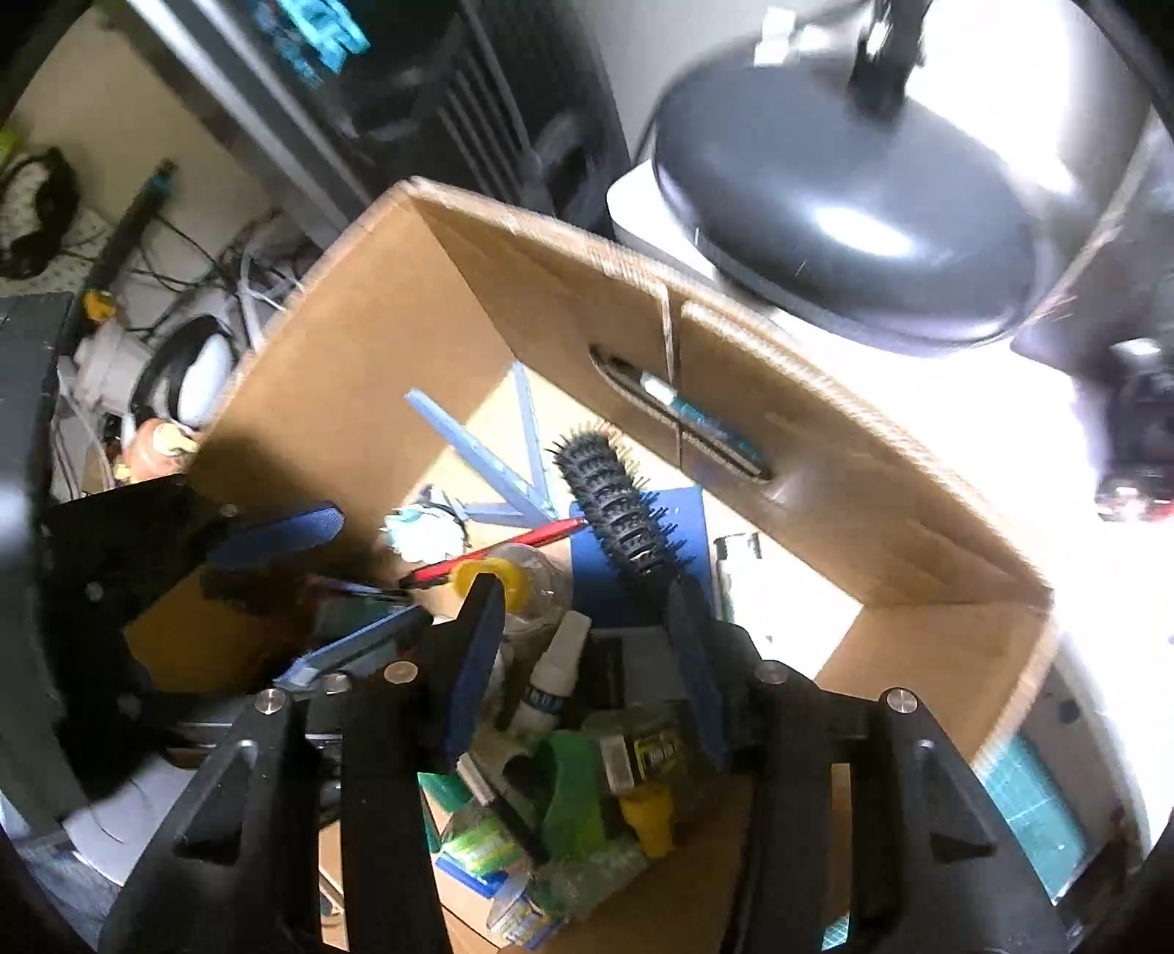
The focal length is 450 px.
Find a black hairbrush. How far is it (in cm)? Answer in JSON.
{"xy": [629, 531], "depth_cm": 23.3}
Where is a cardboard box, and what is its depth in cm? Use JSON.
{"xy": [442, 286], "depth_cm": 21.0}
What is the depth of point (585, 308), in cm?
14.7
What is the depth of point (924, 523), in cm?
9.6
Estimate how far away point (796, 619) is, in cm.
21.0
